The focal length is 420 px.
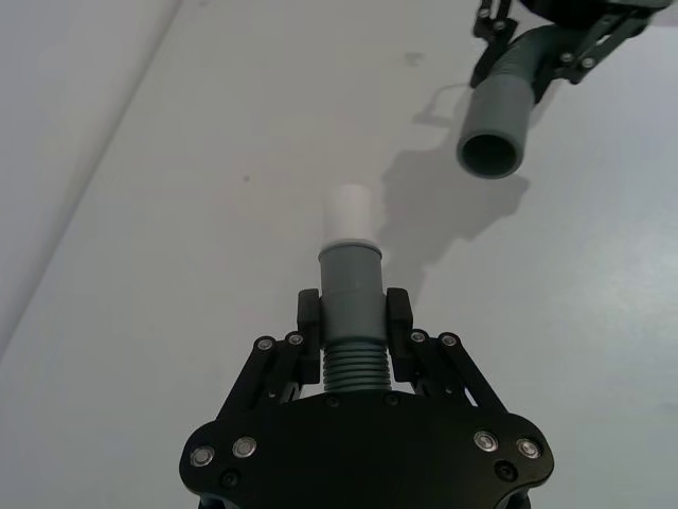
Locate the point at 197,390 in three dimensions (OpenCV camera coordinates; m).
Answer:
(-0.082, 0.079, 0.243)

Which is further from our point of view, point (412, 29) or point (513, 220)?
point (412, 29)

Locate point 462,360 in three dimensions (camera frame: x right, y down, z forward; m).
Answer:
(0.040, 0.033, 0.133)

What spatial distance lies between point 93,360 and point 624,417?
0.307 metres

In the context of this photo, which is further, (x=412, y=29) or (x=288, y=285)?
(x=412, y=29)

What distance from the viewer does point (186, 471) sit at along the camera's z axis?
0.302ft

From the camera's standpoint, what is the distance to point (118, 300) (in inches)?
10.96

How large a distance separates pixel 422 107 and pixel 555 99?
0.363 feet

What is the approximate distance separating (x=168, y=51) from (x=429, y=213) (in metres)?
0.329

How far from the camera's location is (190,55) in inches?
16.59

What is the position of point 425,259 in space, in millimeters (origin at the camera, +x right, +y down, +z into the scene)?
(58, 2, 276)

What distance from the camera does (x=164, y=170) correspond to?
0.339 metres

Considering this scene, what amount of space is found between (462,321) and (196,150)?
251 mm

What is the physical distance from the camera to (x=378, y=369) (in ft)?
0.461

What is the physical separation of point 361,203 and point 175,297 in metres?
0.168

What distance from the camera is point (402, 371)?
0.142 m

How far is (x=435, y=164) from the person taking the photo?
31.8 cm

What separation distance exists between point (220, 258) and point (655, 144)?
333 millimetres

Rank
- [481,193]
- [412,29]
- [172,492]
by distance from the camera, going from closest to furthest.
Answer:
[172,492]
[481,193]
[412,29]

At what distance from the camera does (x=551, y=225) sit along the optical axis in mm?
282

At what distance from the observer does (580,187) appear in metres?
0.297

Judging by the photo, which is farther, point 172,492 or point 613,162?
point 613,162

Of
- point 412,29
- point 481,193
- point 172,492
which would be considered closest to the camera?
point 172,492
